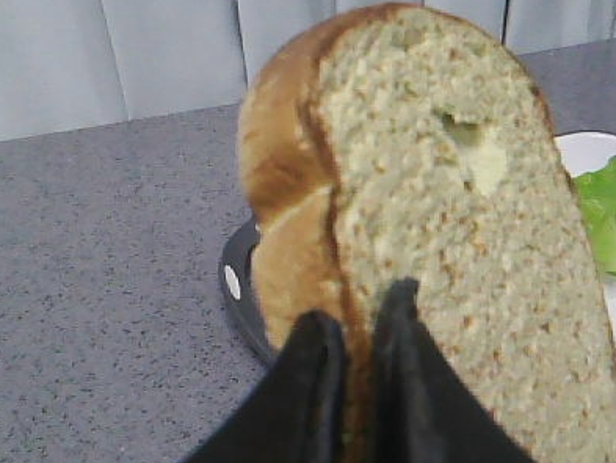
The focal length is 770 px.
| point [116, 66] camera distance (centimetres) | 70.4 |
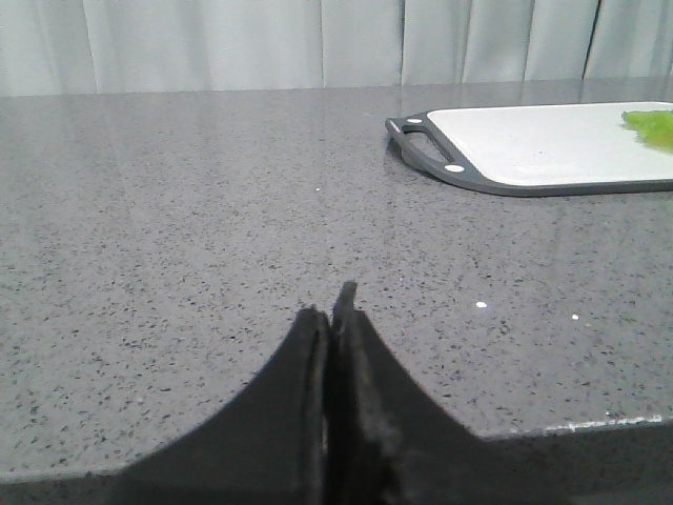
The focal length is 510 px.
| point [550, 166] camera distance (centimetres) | 41.9 |
